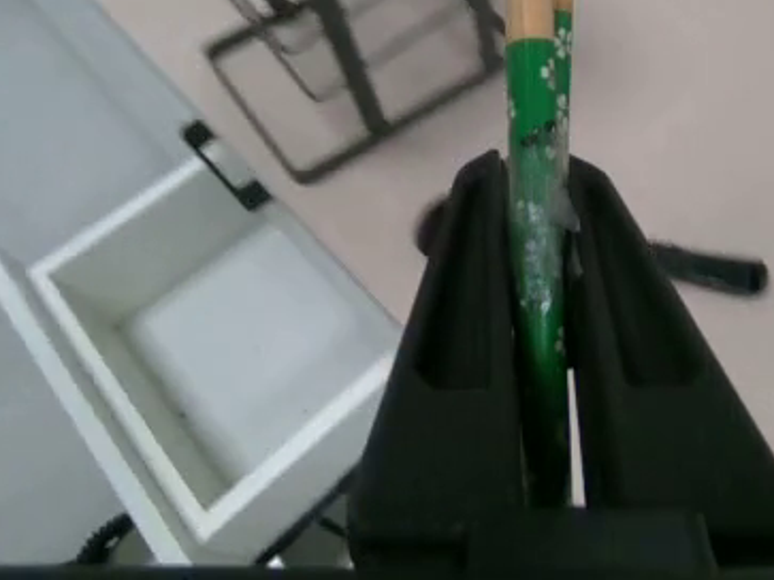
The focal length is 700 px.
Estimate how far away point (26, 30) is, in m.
1.443
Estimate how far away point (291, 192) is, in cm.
36.3
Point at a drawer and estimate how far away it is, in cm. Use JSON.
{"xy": [210, 337], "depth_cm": 75.4}
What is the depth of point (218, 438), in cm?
70.8
